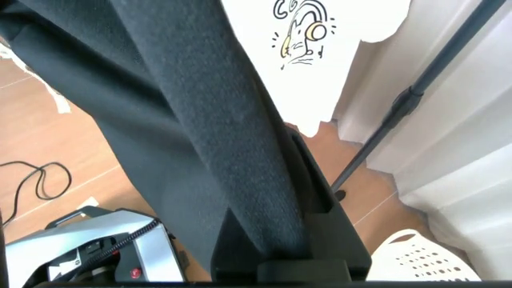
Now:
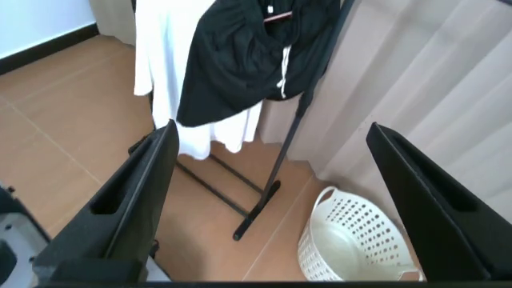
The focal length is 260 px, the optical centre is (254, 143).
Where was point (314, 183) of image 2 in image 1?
[394, 205]
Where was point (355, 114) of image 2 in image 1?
[486, 134]
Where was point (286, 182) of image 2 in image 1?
[354, 195]
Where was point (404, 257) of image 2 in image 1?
out of view
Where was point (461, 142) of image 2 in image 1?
out of view
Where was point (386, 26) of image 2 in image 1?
out of view
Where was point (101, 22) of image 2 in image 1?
out of view
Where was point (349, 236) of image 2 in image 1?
out of view
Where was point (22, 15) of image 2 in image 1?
out of view
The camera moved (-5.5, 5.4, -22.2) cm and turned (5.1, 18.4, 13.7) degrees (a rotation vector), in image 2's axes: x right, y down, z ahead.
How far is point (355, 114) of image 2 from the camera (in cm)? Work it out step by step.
Match in image 1: (486, 134)
Lens distortion: small
With the camera's turn undone = (486, 134) rotated by (-5.1, -18.4, -13.7) degrees = (362, 121)
Parallax in x = 362 - 355 = 7 px, too small to triangulate
Depth by eye: about 117.2 cm
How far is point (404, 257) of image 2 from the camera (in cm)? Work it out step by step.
Match in image 1: out of view, so can't triangulate
Depth by eye: about 111.3 cm
